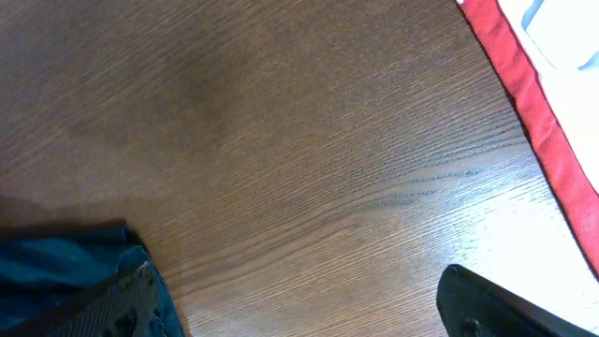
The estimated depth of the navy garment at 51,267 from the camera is 27.5 cm.
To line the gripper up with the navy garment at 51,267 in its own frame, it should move 22.6 cm left and 12.6 cm down.
